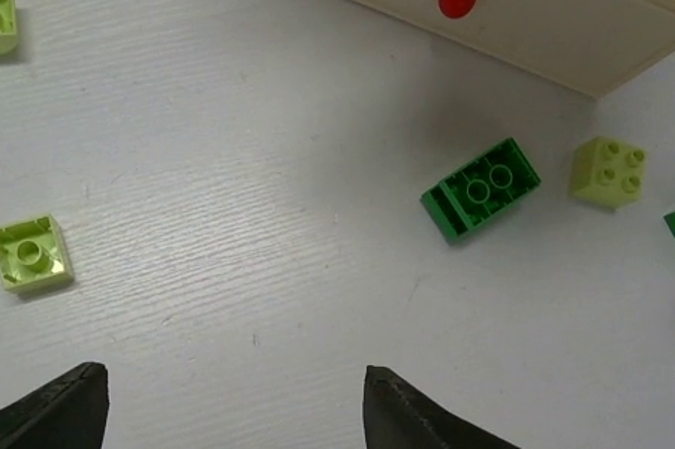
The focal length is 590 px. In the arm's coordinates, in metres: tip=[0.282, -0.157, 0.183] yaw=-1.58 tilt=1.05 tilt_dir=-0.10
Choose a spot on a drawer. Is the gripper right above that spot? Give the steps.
Drawer: at (545, 18)
Where the gripper would land: (200, 392)
Gap right in the picture ≈ 0.185 m
Gap up in the picture ≈ 0.204 m
Picture right, in the arm's axes = (cos(yaw), sin(yaw)) = (cos(-1.58), sin(-1.58)) = (-0.009, -1.000)
Picture up, in the arm's axes = (-sin(yaw), cos(yaw)) = (1.000, -0.009)
Move = gap right * picture right + gap up * picture up = 0.185 * (-0.009, -1.000) + 0.204 * (1.000, -0.009) = (0.202, -0.187) m
Target = tip + move = (0.282, -0.157) + (0.202, -0.187) = (0.484, -0.344) m
Length of the move = sqrt(0.202^2 + (-0.187)^2) = 0.275 m
Lined up (within 0.02 m)? 0.275 >= 0.02, so no
